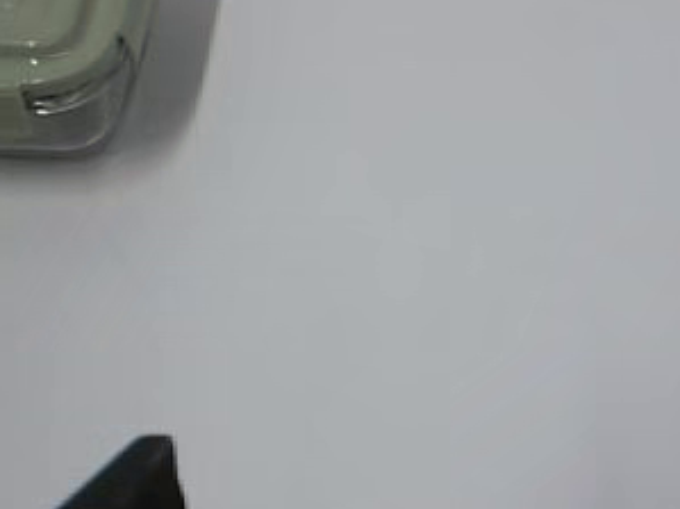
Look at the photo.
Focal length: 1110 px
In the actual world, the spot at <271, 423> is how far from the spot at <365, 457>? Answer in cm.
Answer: About 3.4 centimetres.
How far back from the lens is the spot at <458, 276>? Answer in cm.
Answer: Around 41.0 centimetres.
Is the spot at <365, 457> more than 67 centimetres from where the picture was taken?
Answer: No.
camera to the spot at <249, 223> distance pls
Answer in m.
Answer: It's 0.430 metres away.
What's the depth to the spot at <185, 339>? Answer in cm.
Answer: About 40.2 centimetres.
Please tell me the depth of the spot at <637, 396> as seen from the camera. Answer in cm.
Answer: It's about 37.6 centimetres away.
